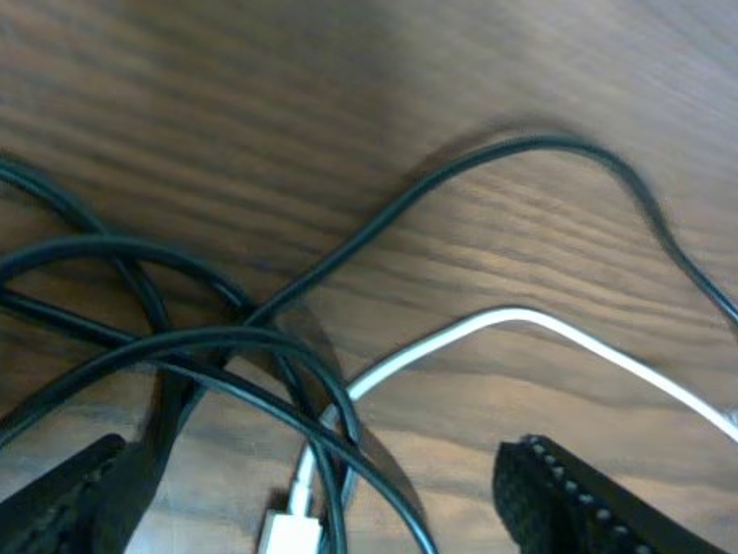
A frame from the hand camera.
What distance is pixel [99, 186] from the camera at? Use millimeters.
110
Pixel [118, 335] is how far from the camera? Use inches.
4.4
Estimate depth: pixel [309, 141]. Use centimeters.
13.5
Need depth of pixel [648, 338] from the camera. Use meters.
0.212
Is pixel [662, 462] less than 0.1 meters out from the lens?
No.
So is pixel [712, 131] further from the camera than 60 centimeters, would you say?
No.
